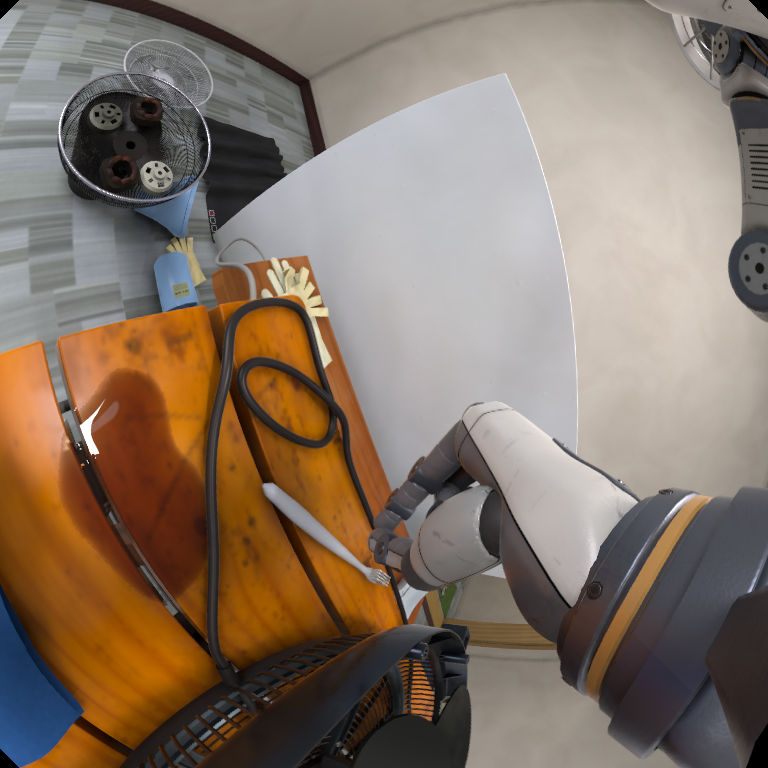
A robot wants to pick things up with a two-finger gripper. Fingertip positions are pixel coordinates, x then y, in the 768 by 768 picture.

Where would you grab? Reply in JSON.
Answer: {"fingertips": [[326, 564], [339, 530]]}

